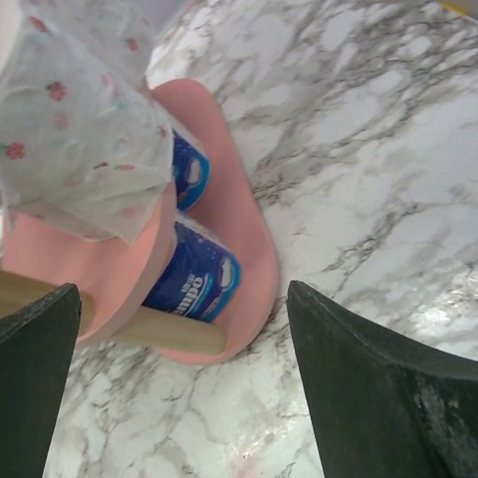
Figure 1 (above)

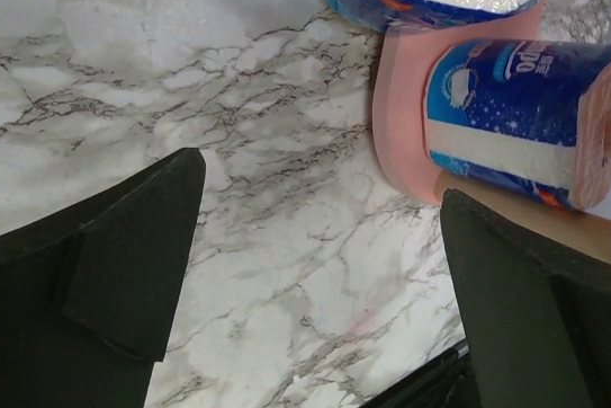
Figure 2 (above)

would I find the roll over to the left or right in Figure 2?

Right

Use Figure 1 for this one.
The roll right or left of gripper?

Left

